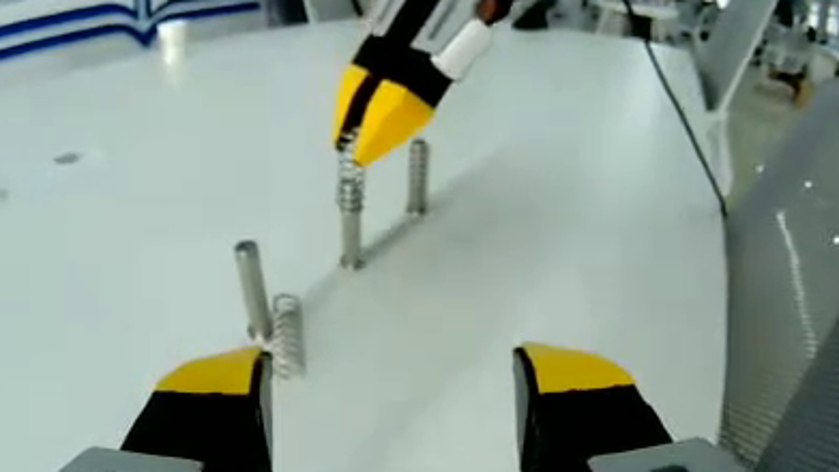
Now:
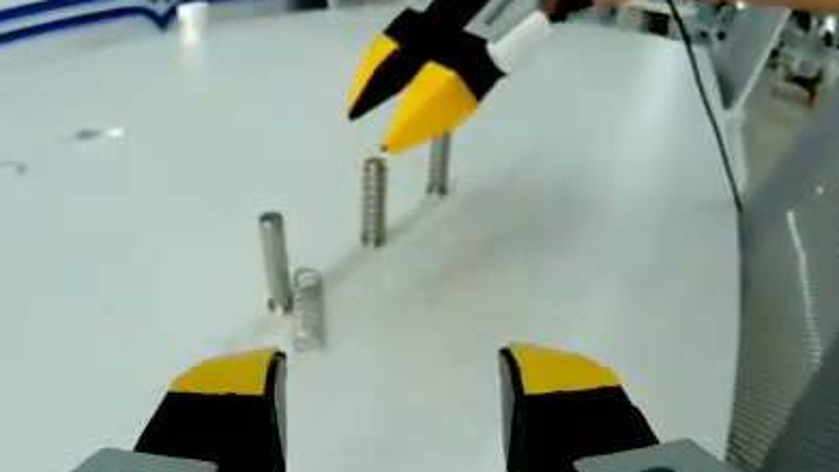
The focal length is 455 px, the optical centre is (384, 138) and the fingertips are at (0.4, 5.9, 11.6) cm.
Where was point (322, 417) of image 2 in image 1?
[308, 441]
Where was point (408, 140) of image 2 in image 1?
[375, 154]
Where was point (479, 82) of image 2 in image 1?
[430, 92]
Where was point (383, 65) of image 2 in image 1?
[353, 89]
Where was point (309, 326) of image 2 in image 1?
[290, 353]
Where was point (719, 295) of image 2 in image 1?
[706, 302]
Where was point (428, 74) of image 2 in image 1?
[383, 91]
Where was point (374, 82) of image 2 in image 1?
[351, 110]
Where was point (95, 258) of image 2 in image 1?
[78, 285]
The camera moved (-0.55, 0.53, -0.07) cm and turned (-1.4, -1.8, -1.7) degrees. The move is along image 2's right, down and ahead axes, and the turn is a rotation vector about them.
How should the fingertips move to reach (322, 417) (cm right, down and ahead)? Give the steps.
In image 1: (308, 441)
Lens distortion: too large to triangulate
Depth ≈ 16.7 cm
Right of the camera ≈ -2.6 cm
Down from the camera ≈ 11.9 cm
From the fingertips = (right, down, depth) − fingertips = (-2.6, 11.9, 16.7) − (0.4, 5.9, 11.6) = (-3.0, 6.0, 5.1) cm
Between the fingers? no
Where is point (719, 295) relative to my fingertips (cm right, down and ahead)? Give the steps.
In image 1: (706, 302)
Lens distortion: too large to triangulate
Depth ≈ 22.4 cm
Right of the camera ≈ 21.9 cm
Down from the camera ≈ 10.2 cm
From the fingertips = (right, down, depth) − fingertips = (21.9, 10.2, 22.4) − (0.4, 5.9, 11.6) = (21.5, 4.3, 10.8) cm
Between the fingers? no
